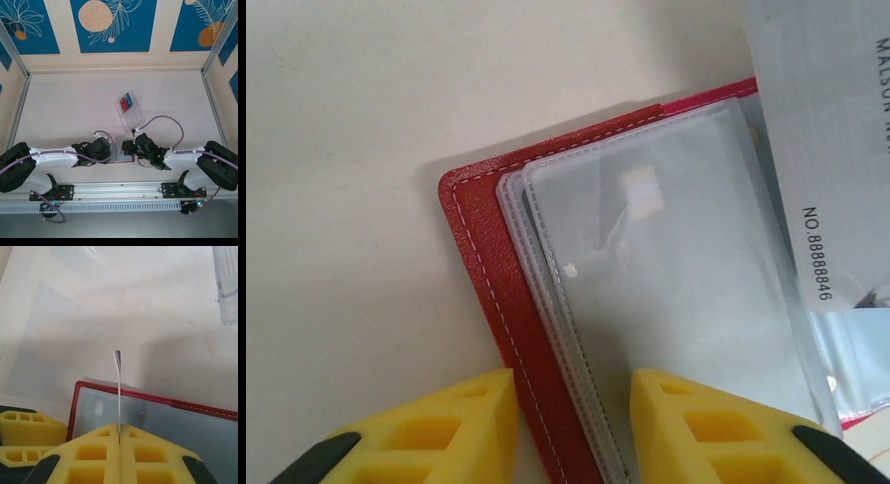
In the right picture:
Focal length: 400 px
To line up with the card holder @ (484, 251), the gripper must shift left.
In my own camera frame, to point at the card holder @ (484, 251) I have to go up.
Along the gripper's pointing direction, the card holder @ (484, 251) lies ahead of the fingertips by 1.5 centimetres.
